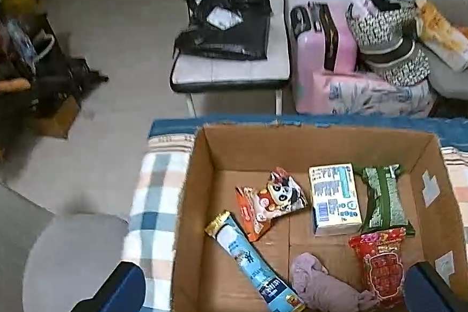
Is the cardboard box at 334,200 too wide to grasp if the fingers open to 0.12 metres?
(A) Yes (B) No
B
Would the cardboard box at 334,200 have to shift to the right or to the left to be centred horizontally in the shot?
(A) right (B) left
B
